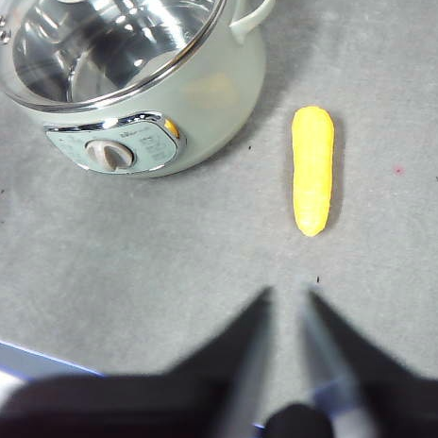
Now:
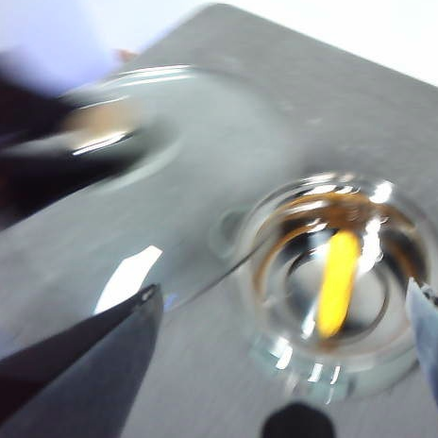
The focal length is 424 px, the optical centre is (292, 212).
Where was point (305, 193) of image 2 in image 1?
out of view
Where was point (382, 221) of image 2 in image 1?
out of view
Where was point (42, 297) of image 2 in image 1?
out of view
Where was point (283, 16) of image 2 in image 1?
out of view
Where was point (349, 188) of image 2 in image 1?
out of view
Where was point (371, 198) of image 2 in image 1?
out of view
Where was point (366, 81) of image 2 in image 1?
out of view
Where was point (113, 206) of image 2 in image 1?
out of view
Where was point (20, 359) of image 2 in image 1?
on the gripper
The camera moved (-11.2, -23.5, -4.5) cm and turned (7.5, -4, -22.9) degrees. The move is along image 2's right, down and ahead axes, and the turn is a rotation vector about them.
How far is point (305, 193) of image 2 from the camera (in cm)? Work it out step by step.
In image 1: out of view, so can't triangulate
Estimated depth ≈ 52.8 cm
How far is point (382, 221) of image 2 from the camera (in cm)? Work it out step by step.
In image 1: out of view, so can't triangulate
Estimated depth ≈ 51.5 cm
